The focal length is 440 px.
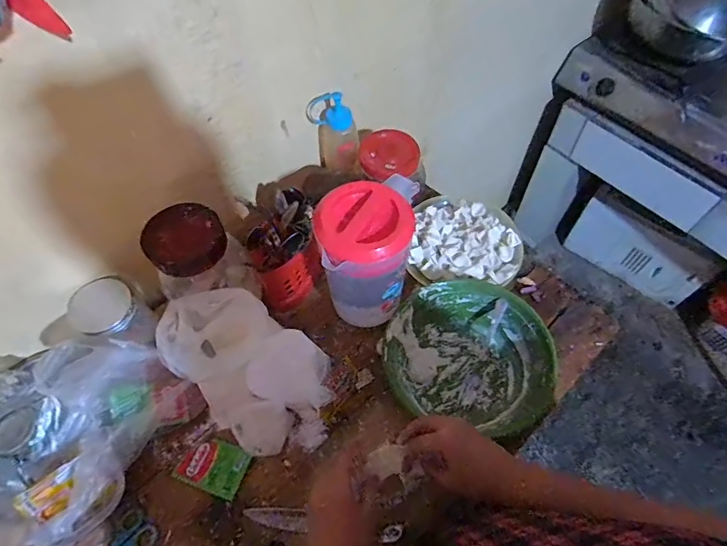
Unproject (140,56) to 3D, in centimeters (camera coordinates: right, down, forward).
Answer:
(-25.5, -24.7, 52.5)

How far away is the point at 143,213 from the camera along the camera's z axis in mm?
663

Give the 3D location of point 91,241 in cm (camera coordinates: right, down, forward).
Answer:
(-38.4, -4.4, 64.1)

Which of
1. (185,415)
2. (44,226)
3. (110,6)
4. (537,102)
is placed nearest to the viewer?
(110,6)

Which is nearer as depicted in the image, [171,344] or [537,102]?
[171,344]

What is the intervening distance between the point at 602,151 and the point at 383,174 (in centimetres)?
92.0

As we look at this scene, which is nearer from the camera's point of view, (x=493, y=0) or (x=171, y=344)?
(x=171, y=344)

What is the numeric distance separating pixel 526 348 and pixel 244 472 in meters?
0.454

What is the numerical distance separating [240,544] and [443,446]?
31.9 cm

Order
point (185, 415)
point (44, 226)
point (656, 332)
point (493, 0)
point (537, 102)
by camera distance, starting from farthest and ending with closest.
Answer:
point (656, 332), point (537, 102), point (493, 0), point (185, 415), point (44, 226)

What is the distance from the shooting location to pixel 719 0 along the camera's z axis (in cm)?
107.6

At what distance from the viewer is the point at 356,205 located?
56.1 centimetres

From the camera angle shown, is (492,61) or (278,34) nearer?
(278,34)

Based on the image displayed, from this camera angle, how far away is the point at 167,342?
55.1cm

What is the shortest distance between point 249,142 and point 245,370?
36.8cm

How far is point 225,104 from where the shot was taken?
2.113ft

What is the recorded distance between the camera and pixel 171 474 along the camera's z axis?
61.6 centimetres

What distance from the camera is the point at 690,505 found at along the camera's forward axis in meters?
1.309

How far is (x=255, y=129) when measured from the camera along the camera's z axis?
2.321 ft

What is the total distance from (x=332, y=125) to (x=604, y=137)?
946 millimetres

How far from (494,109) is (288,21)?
1053 millimetres

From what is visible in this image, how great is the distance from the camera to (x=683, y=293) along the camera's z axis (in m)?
1.542

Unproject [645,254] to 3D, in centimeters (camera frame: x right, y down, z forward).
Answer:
(104.5, -6.7, 156.4)
